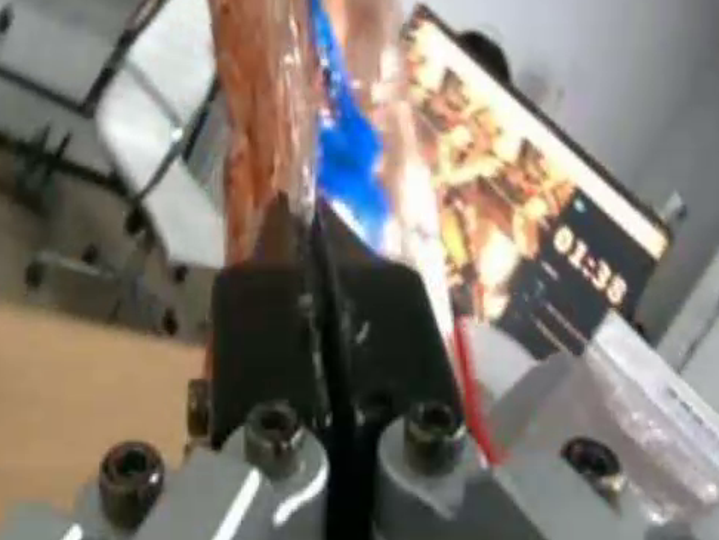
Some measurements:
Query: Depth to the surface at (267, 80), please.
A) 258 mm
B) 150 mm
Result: B)
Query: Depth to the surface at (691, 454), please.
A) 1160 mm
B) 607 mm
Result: B)
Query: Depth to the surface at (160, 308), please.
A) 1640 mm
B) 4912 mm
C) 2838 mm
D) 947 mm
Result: C)
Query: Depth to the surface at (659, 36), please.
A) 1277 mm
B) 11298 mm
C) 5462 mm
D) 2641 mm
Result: C)
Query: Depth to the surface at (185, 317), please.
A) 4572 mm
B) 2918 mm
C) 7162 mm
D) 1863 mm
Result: B)
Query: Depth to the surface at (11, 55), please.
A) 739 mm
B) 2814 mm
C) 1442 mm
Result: B)
